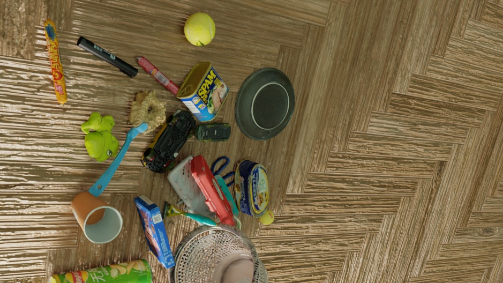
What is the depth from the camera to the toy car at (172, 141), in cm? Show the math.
Opposite edges: (188, 111), (151, 170)
Physical size across the line of sight ≈ 15.4 cm
Size in pixels = √((188 - 151)² + (170 - 111)²) = 70 px
Focal length ≈ 490 px
Depth = focal length × physical size / size in pixels = 490 × 15.4 / 70 = 107.8 cm
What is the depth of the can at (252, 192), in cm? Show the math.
Opposite edges: (251, 160), (251, 216)
Physical size across the line of sight ≈ 13.8 cm
Size in pixels = 216 - 160 = 56 px
Depth = focal length × physical size / size in pixels = 490 × 13.8 / 56 = 120.8 cm
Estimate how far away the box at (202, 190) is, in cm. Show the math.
Opposite edges: (186, 157), (233, 225)
Physical size across the line of sight ≈ 19.2 cm
Size in pixels = √((233 - 186)² + (225 - 157)²) = 83 px
Depth = focal length × physical size / size in pixels = 490 × 19.2 / 83 = 113.3 cm
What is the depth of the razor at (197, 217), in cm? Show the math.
Opposite edges: (162, 214), (216, 223)
Physical size across the line of sight ≈ 12.7 cm
Size in pixels = √((216 - 162)² + (223 - 214)²) = 55 px
Depth = focal length × physical size / size in pixels = 490 × 12.7 / 55 = 113.1 cm
